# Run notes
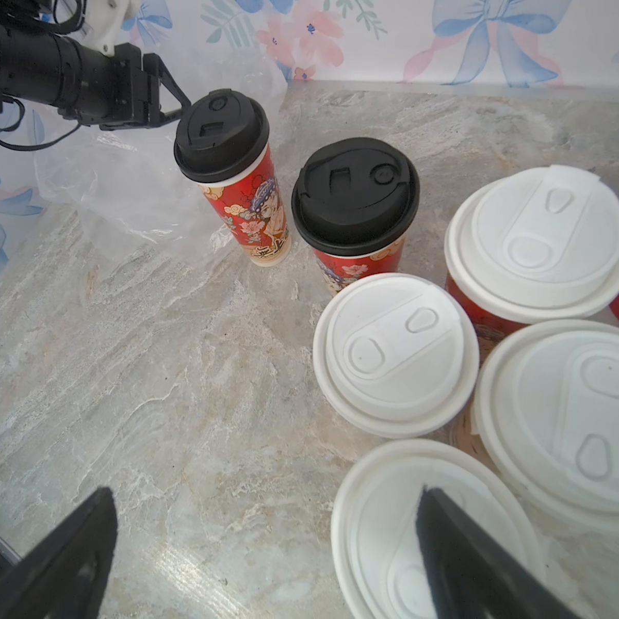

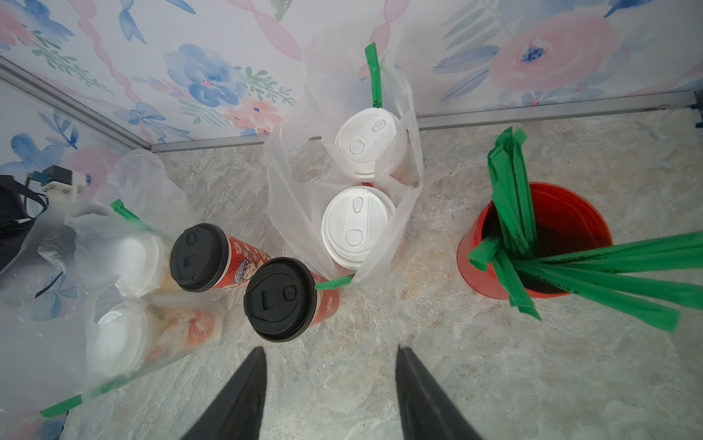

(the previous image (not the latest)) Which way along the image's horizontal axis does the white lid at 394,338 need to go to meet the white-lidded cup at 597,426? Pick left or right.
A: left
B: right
B

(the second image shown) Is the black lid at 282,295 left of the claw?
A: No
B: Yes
B

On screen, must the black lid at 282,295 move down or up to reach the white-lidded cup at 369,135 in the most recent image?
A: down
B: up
B

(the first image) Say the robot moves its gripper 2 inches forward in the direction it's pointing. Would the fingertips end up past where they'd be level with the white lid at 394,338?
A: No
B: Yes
A

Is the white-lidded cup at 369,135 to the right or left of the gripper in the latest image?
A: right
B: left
A

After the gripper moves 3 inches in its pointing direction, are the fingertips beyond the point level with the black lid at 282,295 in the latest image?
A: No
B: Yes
A

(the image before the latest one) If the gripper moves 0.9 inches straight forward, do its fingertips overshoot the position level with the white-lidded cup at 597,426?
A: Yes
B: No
B

